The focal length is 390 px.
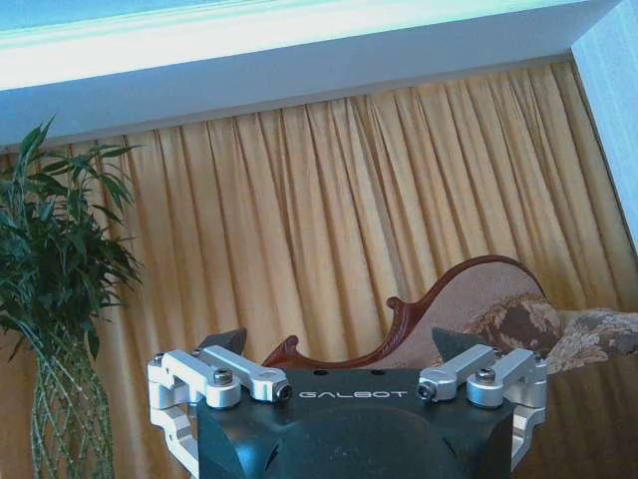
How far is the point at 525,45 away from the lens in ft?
7.86

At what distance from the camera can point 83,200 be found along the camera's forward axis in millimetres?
2006

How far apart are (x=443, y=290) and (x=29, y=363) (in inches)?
97.21

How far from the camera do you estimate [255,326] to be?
248.3cm

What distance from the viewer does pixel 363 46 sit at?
204.7 cm

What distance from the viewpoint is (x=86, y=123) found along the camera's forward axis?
2.23m

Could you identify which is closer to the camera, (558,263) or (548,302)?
(548,302)

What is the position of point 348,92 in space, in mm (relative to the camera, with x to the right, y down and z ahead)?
(192, -1049, 2711)

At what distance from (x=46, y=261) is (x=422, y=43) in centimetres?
215.1

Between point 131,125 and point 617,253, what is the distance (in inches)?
134.71

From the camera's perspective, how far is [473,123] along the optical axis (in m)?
2.83

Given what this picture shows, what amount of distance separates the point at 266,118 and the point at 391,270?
1332mm

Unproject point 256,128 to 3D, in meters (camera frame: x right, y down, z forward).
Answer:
(-0.434, -0.789, 2.672)

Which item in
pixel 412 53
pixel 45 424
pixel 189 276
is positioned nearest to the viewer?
pixel 45 424

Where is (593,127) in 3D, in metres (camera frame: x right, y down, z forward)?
(2.000, -0.857, 2.856)

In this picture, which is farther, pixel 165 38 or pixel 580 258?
pixel 580 258

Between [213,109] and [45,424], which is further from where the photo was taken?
[213,109]

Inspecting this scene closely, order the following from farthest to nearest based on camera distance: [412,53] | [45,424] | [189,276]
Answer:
[189,276] → [412,53] → [45,424]

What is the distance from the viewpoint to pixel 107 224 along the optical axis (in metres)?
2.49

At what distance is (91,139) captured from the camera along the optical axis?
2.55 m

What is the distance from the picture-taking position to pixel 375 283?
257.2 centimetres

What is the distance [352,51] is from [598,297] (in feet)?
7.70

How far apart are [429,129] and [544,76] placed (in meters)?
1.02
